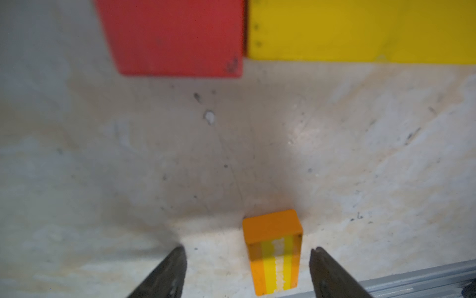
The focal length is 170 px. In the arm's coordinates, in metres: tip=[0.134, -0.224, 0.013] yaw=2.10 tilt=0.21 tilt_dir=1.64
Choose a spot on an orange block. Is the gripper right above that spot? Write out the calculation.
Orange block: pixel (273, 231)
Spot straight below the gripper: (242, 246)
Gap right in the image: about 0.013 m
Gap up in the image: about 0.024 m
Image right, in the arm's axes = (cos(yaw), sin(yaw)) = (cos(2.10), sin(2.10)) = (-0.505, 0.863)
Image up, in the arm's axes = (-sin(yaw), cos(yaw)) = (-0.863, -0.505)
Move = gap right * image right + gap up * image up = 0.013 * (-0.505, 0.863) + 0.024 * (-0.863, -0.505) = (-0.027, -0.001) m
Target = tip + move = (0.134, -0.224) + (-0.027, -0.001) = (0.107, -0.225) m
Distance to move = sqrt((-0.027)^2 + (-0.001)^2) = 0.027 m
Lined up (within 0.02 m)? 0.027 >= 0.02, so no
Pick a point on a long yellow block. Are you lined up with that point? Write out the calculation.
Long yellow block: pixel (420, 31)
Spot straight below the gripper: (242, 246)
Gap right in the image: about 0.045 m
Gap up in the image: about 0.097 m
Image right, in the arm's axes = (cos(yaw), sin(yaw)) = (cos(2.10), sin(2.10)) = (-0.505, 0.863)
Image up, in the arm's axes = (-sin(yaw), cos(yaw)) = (-0.863, -0.505)
Move = gap right * image right + gap up * image up = 0.045 * (-0.505, 0.863) + 0.097 * (-0.863, -0.505) = (-0.106, -0.010) m
Target = tip + move = (0.134, -0.224) + (-0.106, -0.010) = (0.028, -0.234) m
Distance to move = sqrt((-0.106)^2 + (-0.010)^2) = 0.106 m
Lined up (within 0.02 m)? 0.106 >= 0.02, so no
